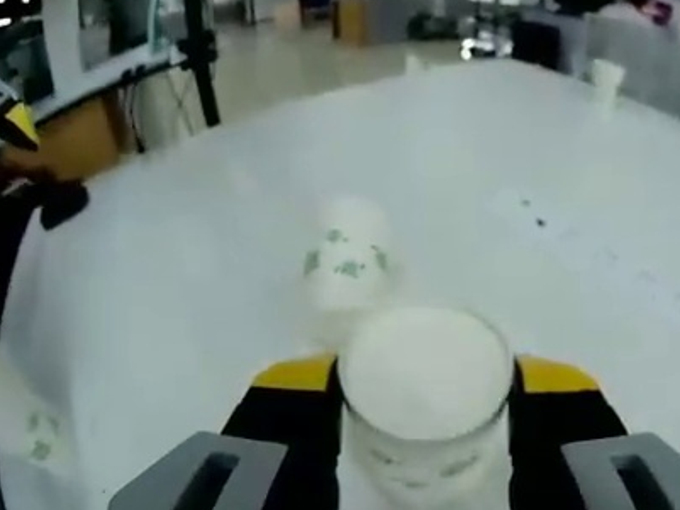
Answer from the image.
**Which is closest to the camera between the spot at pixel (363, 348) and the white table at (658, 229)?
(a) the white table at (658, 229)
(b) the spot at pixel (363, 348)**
(b)

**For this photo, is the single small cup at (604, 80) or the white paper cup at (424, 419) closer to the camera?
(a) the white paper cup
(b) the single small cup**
(a)

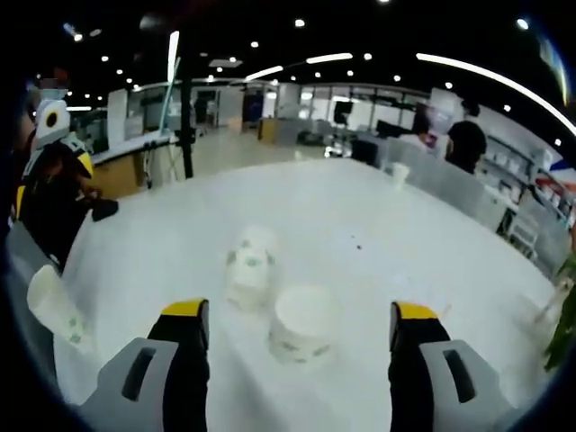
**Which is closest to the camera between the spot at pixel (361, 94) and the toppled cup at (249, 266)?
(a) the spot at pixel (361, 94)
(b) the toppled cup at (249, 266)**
(b)

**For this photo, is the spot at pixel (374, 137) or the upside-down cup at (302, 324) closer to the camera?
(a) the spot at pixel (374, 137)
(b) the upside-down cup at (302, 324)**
(b)

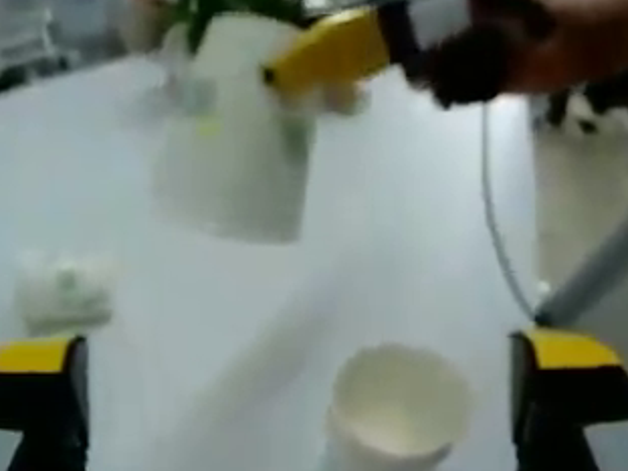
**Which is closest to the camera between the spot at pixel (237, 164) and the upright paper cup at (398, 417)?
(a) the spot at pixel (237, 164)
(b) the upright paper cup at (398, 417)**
(a)

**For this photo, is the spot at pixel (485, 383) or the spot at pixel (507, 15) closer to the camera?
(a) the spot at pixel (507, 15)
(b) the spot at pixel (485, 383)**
(a)

